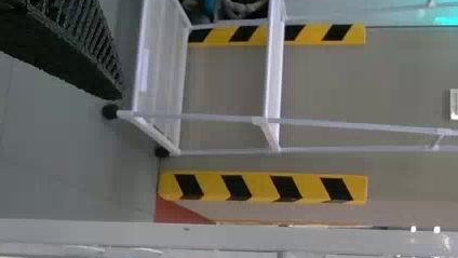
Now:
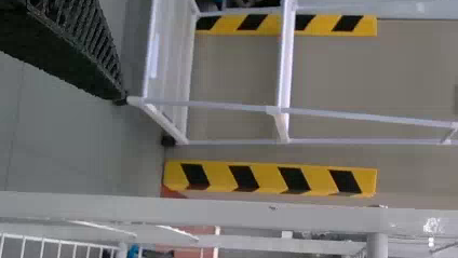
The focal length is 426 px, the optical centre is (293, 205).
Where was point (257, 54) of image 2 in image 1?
[248, 65]
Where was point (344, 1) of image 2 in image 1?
[331, 10]
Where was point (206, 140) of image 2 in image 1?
[199, 151]
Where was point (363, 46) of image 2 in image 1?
[353, 55]
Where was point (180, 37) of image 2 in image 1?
[171, 50]
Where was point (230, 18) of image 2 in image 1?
[222, 30]
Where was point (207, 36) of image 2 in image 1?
[200, 48]
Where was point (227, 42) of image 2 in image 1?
[219, 54]
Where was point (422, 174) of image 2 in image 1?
[413, 180]
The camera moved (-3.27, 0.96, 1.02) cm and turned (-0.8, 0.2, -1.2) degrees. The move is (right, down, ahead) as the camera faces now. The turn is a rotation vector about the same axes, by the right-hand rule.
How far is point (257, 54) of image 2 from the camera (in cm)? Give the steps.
In image 1: (248, 65)
Lens distortion: small
Without the rotation = (248, 65) rotated by (0.8, -0.2, 1.2) degrees = (249, 57)
Parallax in x = 249 − 257 = -8 px, too small to triangulate
Depth ≈ 167.8 cm
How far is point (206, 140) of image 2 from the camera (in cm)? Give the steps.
In image 1: (199, 151)
Lens distortion: small
Without the rotation = (199, 151) rotated by (0.8, -0.2, 1.2) degrees = (198, 143)
Parallax in x = 198 − 206 = -8 px, too small to triangulate
Depth ≈ 160.5 cm
